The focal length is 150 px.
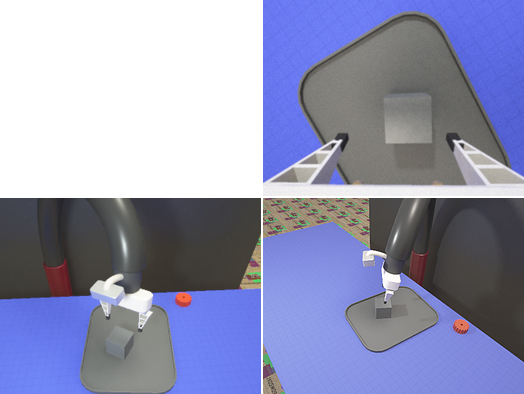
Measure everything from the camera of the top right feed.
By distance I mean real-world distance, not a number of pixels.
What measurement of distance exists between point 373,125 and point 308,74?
5.10 inches

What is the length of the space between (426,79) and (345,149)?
6.81 inches

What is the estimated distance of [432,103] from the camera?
8.94 inches

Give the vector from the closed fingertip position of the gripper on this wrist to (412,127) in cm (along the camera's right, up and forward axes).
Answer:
(2.0, -0.1, 4.8)

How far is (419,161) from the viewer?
239mm

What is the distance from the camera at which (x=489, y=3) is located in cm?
20.8

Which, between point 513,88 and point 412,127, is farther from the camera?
point 513,88

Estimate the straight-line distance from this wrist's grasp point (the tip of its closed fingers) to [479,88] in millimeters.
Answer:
162

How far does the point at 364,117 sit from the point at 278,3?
0.221 metres

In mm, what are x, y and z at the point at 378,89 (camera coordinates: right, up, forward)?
(-23, 12, 231)

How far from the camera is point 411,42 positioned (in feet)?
0.719

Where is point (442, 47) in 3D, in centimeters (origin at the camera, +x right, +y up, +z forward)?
(7.1, 7.3, 21.7)

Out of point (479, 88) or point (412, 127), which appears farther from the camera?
point (479, 88)

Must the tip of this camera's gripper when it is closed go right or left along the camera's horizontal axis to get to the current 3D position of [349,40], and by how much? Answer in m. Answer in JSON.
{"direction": "left", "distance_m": 0.070}

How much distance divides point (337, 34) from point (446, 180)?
0.939ft

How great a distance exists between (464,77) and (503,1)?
0.115 metres

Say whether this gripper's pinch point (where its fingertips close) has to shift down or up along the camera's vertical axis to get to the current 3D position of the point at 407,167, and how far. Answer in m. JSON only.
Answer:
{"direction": "down", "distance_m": 0.079}

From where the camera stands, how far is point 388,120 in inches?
7.02

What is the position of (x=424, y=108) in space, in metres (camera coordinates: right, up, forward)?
(0.036, -0.012, 0.173)

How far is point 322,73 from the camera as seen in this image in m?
0.235

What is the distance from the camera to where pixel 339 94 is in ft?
0.779

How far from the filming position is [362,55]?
8.95 inches

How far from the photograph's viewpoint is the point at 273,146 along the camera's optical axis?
261 millimetres

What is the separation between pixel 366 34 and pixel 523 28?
22.0 cm
